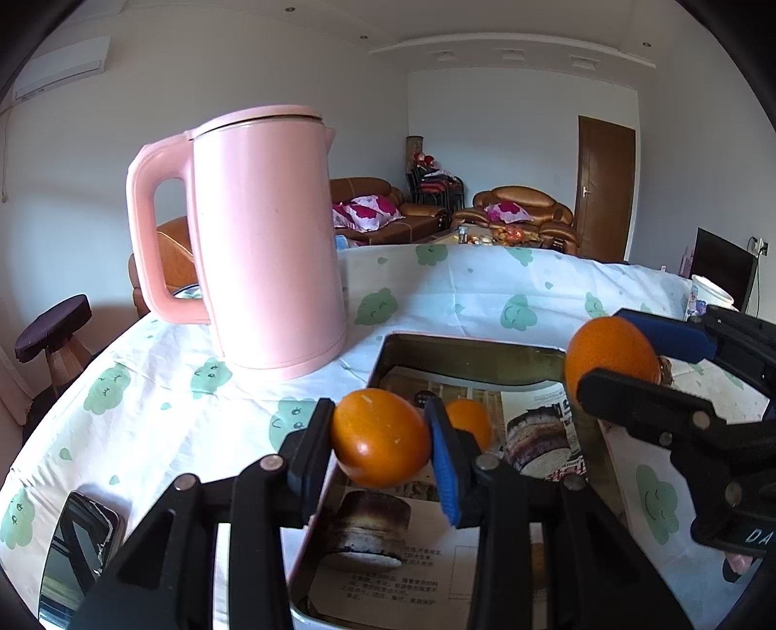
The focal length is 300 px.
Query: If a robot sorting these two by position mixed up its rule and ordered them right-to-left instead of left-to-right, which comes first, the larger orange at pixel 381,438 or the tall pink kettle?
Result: The larger orange.
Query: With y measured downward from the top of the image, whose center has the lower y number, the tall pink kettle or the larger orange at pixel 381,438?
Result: The tall pink kettle.
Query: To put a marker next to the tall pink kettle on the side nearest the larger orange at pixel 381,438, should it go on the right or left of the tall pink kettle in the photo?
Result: Right.
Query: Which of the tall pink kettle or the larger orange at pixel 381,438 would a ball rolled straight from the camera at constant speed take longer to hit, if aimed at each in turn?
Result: The tall pink kettle.
